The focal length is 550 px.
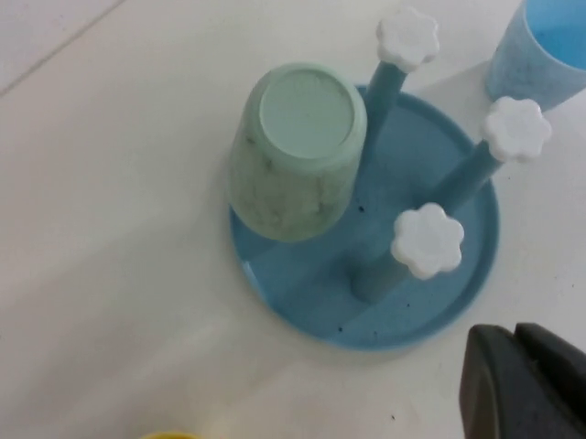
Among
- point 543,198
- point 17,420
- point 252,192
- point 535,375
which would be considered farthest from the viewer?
point 543,198

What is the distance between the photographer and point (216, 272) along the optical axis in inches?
15.87

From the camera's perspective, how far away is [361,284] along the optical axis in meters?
0.380

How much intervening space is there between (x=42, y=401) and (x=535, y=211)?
1.249ft

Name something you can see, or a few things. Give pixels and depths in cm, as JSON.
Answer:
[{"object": "cup", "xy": [293, 155], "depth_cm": 26.2}]

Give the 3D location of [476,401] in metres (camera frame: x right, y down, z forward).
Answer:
(0.034, 0.032, 0.102)

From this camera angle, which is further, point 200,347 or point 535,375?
point 200,347

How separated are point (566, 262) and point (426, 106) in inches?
6.34

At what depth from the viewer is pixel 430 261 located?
266 mm

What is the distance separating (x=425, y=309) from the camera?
40.0cm

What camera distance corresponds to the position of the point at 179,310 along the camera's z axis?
0.393 meters

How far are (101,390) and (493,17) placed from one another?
1.430ft

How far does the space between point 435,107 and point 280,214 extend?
215 millimetres

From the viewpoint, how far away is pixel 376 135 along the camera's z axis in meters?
0.398

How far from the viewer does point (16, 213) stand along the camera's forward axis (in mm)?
406

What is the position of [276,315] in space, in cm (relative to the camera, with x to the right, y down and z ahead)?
(-0.9, 6.3, 39.1)

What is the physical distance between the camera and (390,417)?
0.378 meters

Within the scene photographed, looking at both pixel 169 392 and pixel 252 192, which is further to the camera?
pixel 169 392
